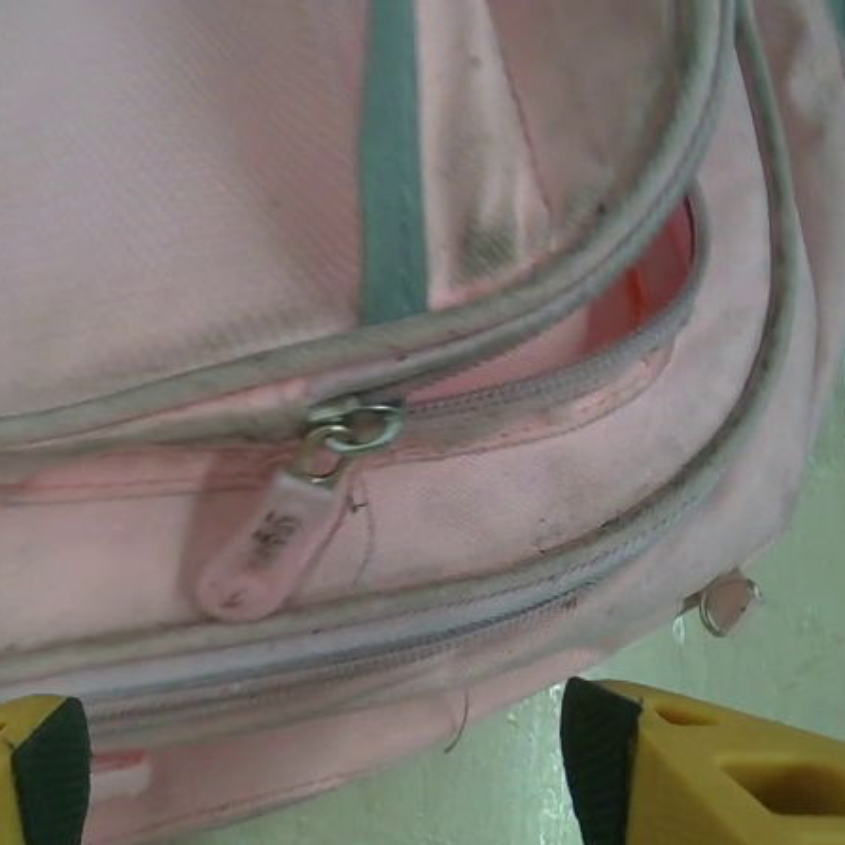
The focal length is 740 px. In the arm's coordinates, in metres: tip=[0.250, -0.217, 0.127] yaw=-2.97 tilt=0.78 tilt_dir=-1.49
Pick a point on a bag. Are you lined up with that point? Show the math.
Bag: pixel (261, 379)
Where the gripper would land if lowered straight down: (300, 710)
Error right in the image ≈ -0.009 m
Error up in the image ≈ 0.045 m
Image right, in the arm's axes = (cos(yaw), sin(yaw)) = (cos(-2.97), sin(-2.97)) = (-0.985, -0.171)
Image up, in the arm's axes = (-sin(yaw), cos(yaw)) = (0.171, -0.985)
Move = error right × image right + error up × image up = -0.009 × (-0.985, -0.171) + 0.045 × (0.171, -0.985) = (0.017, -0.043) m
New position = tip + move = (0.250, -0.217) + (0.017, -0.043) = (0.267, -0.260) m
Distance to move = √(0.017² + (-0.043)²) = 0.046 m
Lined up (within 0.02 m)? 0.046 ≥ 0.02, so no
